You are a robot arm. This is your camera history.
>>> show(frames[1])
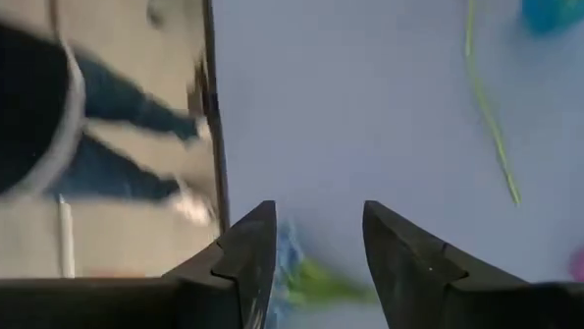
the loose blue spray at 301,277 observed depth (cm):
41
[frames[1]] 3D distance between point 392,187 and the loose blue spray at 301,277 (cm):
17
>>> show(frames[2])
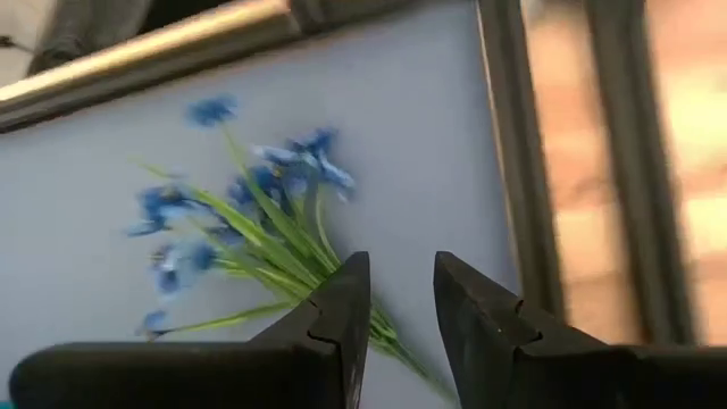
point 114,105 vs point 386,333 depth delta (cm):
9
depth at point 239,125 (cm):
27
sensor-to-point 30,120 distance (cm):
34
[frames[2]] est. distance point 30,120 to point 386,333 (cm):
38
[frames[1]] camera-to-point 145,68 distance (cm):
164
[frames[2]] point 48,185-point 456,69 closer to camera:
point 456,69
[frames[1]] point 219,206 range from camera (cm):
49
